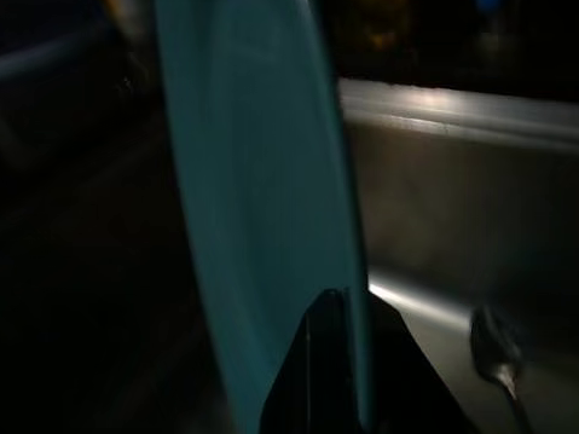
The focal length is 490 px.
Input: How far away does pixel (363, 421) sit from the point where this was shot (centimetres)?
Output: 6.7cm
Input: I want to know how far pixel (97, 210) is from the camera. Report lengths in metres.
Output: 0.405m
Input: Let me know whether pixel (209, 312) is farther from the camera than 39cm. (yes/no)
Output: no
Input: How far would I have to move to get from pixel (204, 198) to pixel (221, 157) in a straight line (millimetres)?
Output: 28mm
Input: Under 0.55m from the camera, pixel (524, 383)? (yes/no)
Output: yes
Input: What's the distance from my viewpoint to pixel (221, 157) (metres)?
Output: 0.191m
